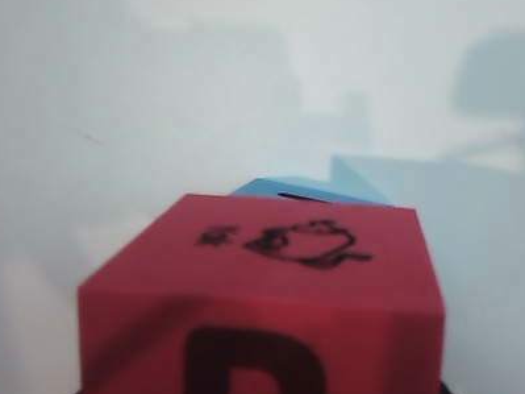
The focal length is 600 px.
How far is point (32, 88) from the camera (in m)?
0.212
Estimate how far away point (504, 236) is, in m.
0.197
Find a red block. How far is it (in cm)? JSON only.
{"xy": [262, 334], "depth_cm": 7.7}
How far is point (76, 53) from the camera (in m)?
0.208
